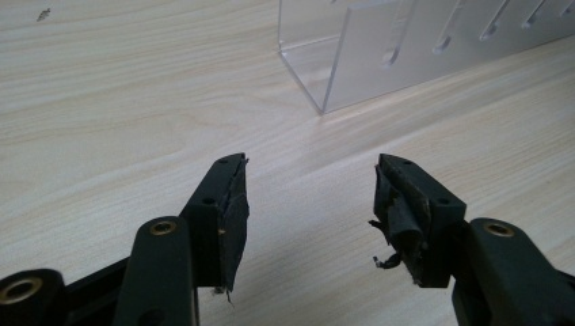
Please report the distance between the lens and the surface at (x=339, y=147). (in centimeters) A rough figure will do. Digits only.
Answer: 17
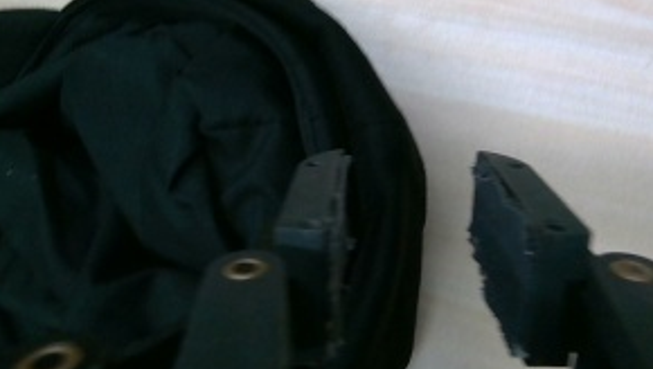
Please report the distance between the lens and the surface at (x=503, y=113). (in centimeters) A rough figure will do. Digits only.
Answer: 20
